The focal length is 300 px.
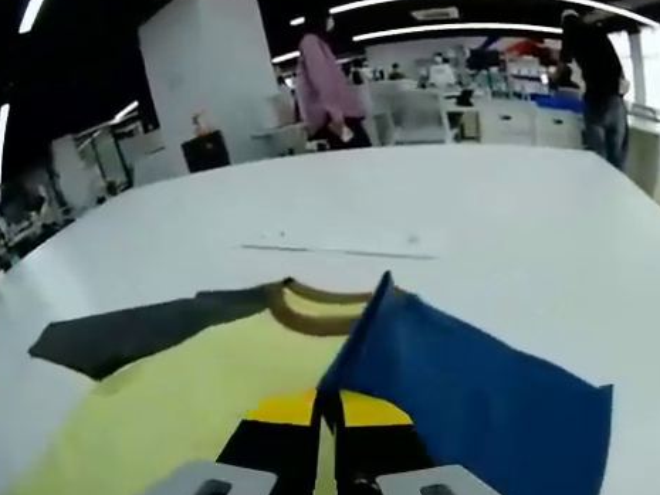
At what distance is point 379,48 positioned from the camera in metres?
4.499

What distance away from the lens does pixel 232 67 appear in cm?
258.7

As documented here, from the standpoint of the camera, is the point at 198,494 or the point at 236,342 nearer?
the point at 198,494

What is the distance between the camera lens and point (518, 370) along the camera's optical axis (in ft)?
0.562

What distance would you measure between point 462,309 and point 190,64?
324.2 centimetres

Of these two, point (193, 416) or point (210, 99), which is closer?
point (193, 416)

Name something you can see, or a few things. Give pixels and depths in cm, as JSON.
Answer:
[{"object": "blue sleeve", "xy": [488, 406], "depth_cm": 15.6}]

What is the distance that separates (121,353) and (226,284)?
0.160 meters

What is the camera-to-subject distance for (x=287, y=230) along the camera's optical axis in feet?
1.476

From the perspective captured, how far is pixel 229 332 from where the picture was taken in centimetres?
27.3

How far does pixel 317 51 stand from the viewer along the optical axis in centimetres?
149.1

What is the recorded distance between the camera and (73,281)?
1.629 ft

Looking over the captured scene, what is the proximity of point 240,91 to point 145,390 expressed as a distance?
10.268 ft

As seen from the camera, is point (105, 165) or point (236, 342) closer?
point (236, 342)

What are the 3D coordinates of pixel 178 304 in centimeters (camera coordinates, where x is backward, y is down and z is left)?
(-33.5, 7.0, 18.8)

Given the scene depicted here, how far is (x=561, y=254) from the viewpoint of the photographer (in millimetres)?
263

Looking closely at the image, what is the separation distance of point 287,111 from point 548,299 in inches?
104.18

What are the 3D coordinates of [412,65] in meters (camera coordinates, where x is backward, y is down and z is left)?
(-4.485, -3.201, -1.472)
